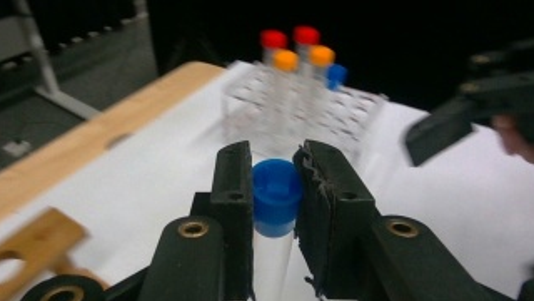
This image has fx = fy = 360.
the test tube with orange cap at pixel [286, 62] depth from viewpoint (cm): 33
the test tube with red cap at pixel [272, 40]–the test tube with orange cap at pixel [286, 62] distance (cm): 4
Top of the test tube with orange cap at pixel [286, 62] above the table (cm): 12
